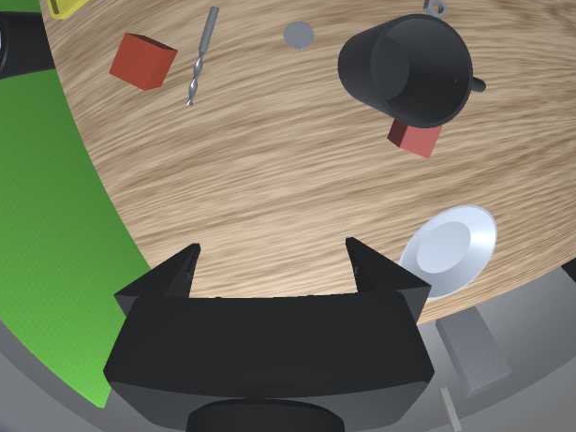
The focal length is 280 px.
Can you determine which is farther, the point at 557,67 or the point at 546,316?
the point at 546,316

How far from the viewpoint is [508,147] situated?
9.88 inches

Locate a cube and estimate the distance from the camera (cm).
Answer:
(414, 138), 21.8 cm

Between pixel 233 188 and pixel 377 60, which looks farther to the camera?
pixel 233 188

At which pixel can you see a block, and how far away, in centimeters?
(142,61), 17.9 centimeters

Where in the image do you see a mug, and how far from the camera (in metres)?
(410, 70), 0.211 metres

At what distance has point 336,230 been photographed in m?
0.302

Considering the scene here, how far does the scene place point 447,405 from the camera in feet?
5.910

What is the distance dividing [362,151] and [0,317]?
0.563 m

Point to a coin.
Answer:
(299, 35)

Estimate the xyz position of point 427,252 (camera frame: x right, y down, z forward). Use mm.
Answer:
(173, 45, 317)

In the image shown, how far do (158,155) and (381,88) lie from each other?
0.725 ft

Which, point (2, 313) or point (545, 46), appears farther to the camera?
point (2, 313)

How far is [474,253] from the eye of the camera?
0.314 metres

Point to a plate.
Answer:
(451,248)

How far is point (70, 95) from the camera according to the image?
0.215 metres

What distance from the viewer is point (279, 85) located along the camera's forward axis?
0.744 ft

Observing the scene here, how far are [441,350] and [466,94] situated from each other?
2.004 metres

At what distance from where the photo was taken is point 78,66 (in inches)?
7.89

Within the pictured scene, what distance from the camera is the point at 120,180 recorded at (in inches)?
10.49

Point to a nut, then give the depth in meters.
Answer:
(439, 5), 0.178 meters

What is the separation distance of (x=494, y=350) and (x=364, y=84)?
60.57 inches

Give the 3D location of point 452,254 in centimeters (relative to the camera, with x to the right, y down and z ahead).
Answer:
(21.4, 5.0, 32.0)
